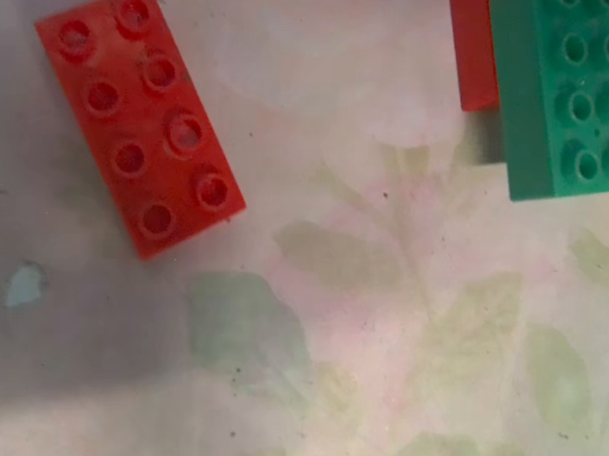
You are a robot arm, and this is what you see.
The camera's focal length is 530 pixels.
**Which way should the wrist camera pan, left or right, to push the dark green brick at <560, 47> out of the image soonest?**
left

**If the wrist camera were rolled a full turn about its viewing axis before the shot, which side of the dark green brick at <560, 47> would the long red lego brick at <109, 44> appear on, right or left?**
left

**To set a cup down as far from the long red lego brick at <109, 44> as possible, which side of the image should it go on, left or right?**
right

